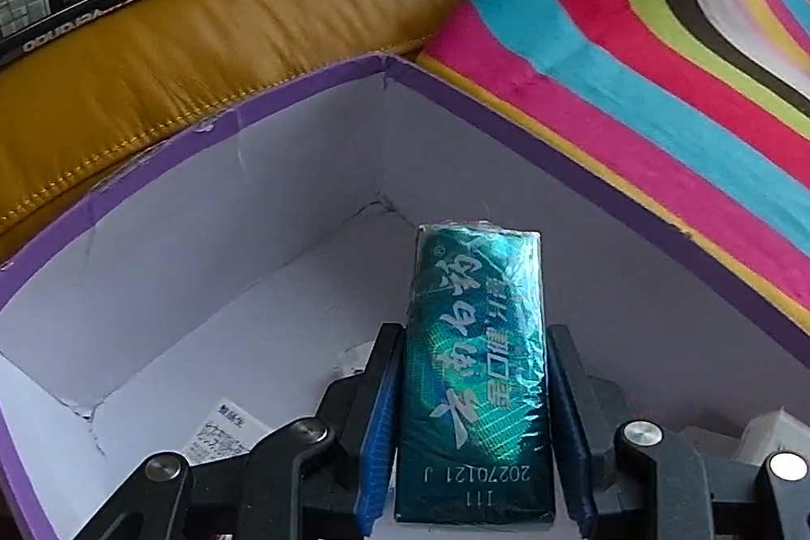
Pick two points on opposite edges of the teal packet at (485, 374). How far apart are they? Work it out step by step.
Real size ≈ 3.3 cm
Edges: (404, 374), (546, 374)
Size in pixels = 546 − 404 = 142 px
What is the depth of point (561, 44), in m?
0.32
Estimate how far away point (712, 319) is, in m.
0.20
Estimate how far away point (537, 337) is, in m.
0.12
